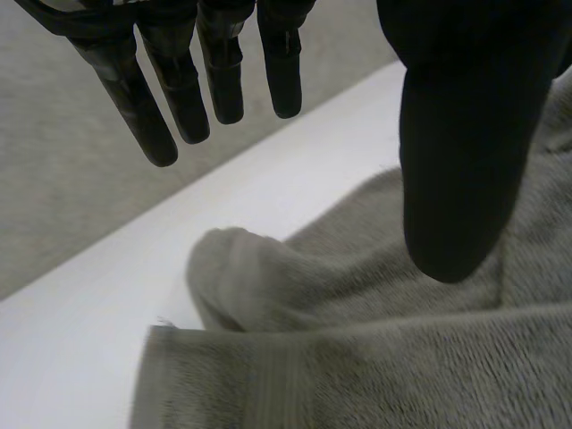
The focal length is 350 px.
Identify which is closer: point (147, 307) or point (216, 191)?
point (147, 307)

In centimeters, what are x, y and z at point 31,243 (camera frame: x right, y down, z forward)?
(-42.3, 4.3, 57.6)

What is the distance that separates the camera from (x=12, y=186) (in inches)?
21.50

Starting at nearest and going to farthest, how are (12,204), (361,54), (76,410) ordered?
(76,410) < (12,204) < (361,54)

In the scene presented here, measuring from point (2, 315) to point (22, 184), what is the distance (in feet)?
0.662

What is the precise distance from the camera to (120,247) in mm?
582

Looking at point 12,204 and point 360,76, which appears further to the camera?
point 360,76

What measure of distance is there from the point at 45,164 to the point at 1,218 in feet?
0.350

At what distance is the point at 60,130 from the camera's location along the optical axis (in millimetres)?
565

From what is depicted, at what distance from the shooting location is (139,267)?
510mm

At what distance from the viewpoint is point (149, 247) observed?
0.550 m

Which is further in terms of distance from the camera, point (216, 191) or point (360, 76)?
point (360, 76)

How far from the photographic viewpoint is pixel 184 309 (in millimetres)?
411

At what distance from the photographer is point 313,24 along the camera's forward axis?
31.01 inches

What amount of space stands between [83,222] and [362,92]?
64.4 cm

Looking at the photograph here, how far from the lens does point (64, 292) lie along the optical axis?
0.517 meters

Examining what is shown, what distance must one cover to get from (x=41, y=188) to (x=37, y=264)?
0.429ft

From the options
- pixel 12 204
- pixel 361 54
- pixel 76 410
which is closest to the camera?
pixel 76 410

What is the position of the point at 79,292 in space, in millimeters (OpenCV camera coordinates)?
(-299, 109, 504)

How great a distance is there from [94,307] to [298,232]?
0.302 m

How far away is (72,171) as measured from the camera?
58.8 cm

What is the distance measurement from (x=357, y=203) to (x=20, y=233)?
54.5 centimetres

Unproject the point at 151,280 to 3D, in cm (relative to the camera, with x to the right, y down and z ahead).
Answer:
(-18.5, 8.6, 47.7)
